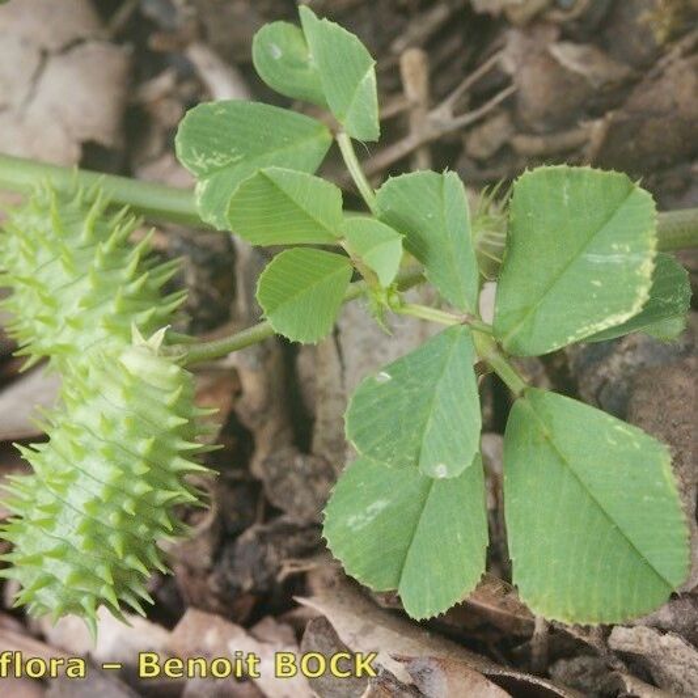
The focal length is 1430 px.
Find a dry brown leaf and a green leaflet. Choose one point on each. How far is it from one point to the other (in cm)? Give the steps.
Dry brown leaf: pixel (405, 638), depth ≈ 10.4 cm
Green leaflet: pixel (588, 514), depth ≈ 8.7 cm
Offset across the image ≈ 1.5 cm
Depth offset = 10.4 - 8.7 = 1.7 cm
Straight-line distance = sqrt(offset across the image^2 + depth offset^2) = sqrt(1.5^2 + 1.7^2) = 2.3 cm
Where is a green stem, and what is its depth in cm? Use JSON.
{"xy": [265, 326], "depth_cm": 10.5}
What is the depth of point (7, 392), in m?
0.13
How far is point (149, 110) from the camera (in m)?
0.14
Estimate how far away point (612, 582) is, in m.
0.09
